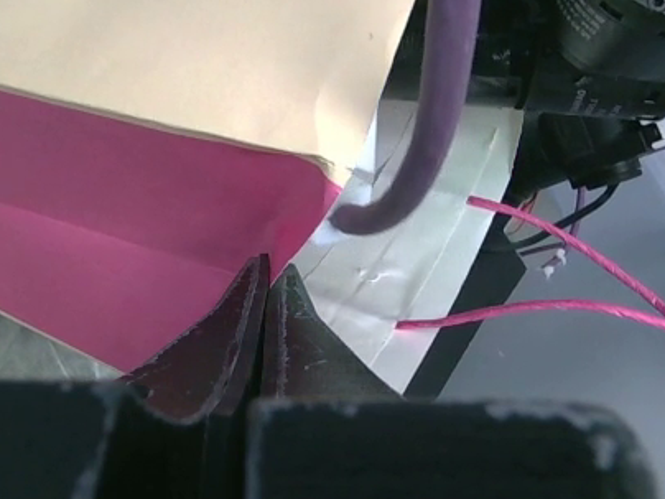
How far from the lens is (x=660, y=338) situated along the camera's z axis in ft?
2.300

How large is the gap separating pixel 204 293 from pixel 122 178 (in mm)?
39

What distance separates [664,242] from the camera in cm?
76.1

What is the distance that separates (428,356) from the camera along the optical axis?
1.585ft

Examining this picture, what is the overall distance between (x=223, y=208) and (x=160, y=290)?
4.9 cm

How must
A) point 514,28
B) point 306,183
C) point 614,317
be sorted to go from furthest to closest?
point 614,317
point 514,28
point 306,183

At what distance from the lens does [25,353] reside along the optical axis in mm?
319

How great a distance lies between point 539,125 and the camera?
1.728ft

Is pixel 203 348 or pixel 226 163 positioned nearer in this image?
pixel 203 348

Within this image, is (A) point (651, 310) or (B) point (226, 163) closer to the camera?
(B) point (226, 163)

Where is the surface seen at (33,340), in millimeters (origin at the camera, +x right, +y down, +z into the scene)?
(-152, 46, 323)

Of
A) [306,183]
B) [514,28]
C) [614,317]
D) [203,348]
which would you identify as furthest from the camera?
[614,317]

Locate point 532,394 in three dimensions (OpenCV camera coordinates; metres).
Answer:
(0.163, 0.118, 0.547)

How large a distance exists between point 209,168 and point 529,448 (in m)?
0.104

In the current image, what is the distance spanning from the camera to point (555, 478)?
0.032 meters

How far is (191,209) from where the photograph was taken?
14.2cm

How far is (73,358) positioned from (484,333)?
323mm

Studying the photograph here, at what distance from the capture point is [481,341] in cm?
52.4

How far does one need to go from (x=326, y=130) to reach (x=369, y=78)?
0.015 meters

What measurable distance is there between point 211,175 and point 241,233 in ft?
0.057

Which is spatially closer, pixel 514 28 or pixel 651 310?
pixel 514 28

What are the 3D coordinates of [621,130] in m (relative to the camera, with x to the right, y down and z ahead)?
(0.212, -0.088, 0.479)

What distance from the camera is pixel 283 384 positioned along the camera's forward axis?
0.265 ft
